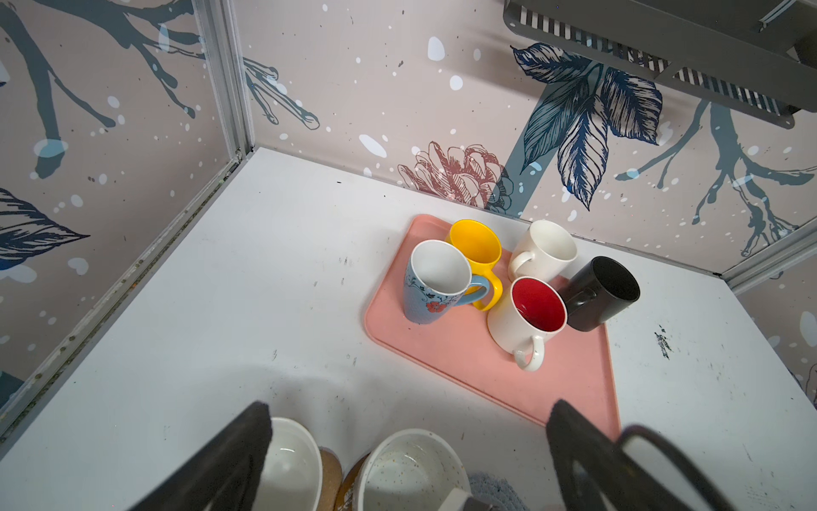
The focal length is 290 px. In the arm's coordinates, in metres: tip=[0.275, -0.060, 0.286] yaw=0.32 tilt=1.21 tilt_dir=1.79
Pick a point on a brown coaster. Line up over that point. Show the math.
Brown coaster: at (344, 495)
Going straight down, the gripper lands at: (339, 490)
Gap right in the picture ≈ 0.006 m
Gap up in the picture ≈ -0.004 m
Picture right, in the arm's axes = (cos(yaw), sin(yaw)) = (cos(0.32), sin(0.32)) = (0.949, 0.315)
Picture up, in the arm's axes = (-sin(yaw), cos(yaw)) = (-0.315, 0.949)
Move = gap right × picture right + gap up × picture up = 0.006 × (0.949, 0.315) + (-0.004) × (-0.315, 0.949) = (0.007, -0.002) m
Target = tip + move = (0.275, -0.060) + (0.007, -0.002) = (0.282, -0.062) m
Distance to move = √(0.007² + (-0.002)²) = 0.007 m
Already lined up (within 0.02 m)? 0.007 < 0.02, so yes
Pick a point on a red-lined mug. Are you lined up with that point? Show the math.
Red-lined mug: at (512, 328)
Going straight down, the gripper lands at: (339, 490)
Gap right in the picture ≈ 0.208 m
Gap up in the picture ≈ 0.162 m
Picture right, in the arm's axes = (cos(yaw), sin(yaw)) = (cos(0.32), sin(0.32)) = (0.949, 0.315)
Picture up, in the arm's axes = (-sin(yaw), cos(yaw)) = (-0.315, 0.949)
Move = gap right × picture right + gap up × picture up = 0.208 × (0.949, 0.315) + 0.162 × (-0.315, 0.949) = (0.146, 0.219) m
Target = tip + move = (0.275, -0.060) + (0.146, 0.219) = (0.421, 0.159) m
Distance to move = √(0.146² + 0.219²) = 0.263 m
Lined up (within 0.02 m)? 0.263 ≥ 0.02, so no
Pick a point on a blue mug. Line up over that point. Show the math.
Blue mug: at (429, 270)
Going straight down, the gripper lands at: (339, 490)
Gap right in the picture ≈ 0.093 m
Gap up in the picture ≈ 0.233 m
Picture right, in the arm's axes = (cos(yaw), sin(yaw)) = (cos(0.32), sin(0.32)) = (0.949, 0.315)
Picture up, in the arm's axes = (-sin(yaw), cos(yaw)) = (-0.315, 0.949)
Move = gap right × picture right + gap up × picture up = 0.093 × (0.949, 0.315) + 0.233 × (-0.315, 0.949) = (0.015, 0.250) m
Target = tip + move = (0.275, -0.060) + (0.015, 0.250) = (0.290, 0.190) m
Distance to move = √(0.015² + 0.250²) = 0.250 m
Already lined up (within 0.02 m)? 0.250 ≥ 0.02, so no
